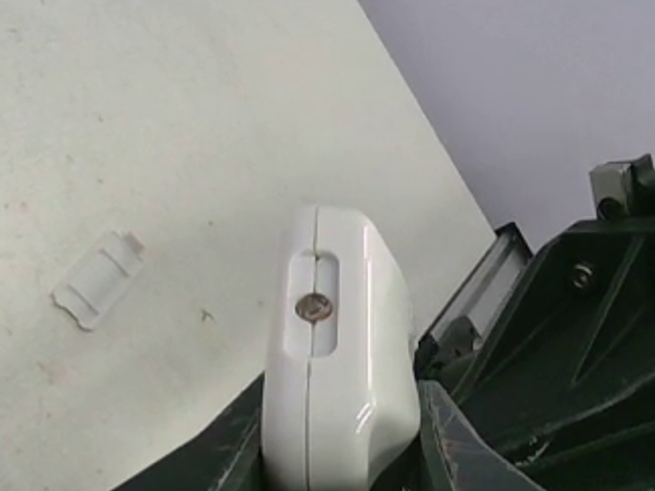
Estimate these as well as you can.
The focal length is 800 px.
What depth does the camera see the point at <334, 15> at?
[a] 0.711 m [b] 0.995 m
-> [a] 0.711 m
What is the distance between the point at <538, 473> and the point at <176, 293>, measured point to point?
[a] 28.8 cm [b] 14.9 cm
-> [a] 28.8 cm
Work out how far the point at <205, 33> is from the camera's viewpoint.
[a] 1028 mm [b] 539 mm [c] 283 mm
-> [b] 539 mm
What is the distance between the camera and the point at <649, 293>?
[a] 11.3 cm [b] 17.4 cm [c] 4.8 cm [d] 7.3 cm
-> [b] 17.4 cm
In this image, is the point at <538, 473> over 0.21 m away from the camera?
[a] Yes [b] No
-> [b] No
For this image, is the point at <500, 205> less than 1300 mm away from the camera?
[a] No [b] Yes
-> [b] Yes
